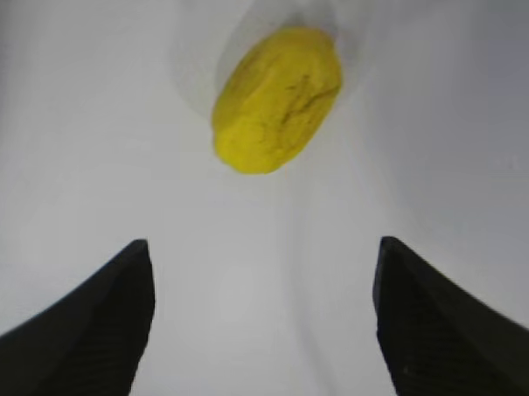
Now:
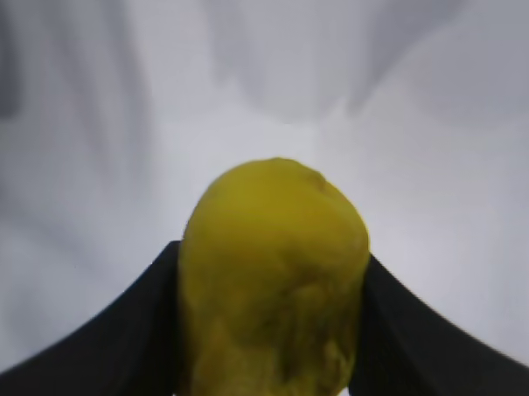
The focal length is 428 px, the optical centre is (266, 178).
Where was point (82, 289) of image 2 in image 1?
out of view
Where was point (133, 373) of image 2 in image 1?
on the gripper
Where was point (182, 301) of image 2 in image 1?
on the gripper
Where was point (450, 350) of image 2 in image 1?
on the gripper
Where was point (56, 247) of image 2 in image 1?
out of view
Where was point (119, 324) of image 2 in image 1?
on the gripper
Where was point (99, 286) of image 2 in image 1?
out of view
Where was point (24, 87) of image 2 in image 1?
out of view
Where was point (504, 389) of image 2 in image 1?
on the gripper
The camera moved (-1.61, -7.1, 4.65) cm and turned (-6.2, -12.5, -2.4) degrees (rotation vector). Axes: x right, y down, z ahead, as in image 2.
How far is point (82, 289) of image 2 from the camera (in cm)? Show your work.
Same point in image 1: out of view, so can't triangulate
Depth ≈ 29.2 cm
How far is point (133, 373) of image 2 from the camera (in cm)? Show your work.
Same point in image 1: it moves with the camera, so can't triangulate
Depth ≈ 6.6 cm
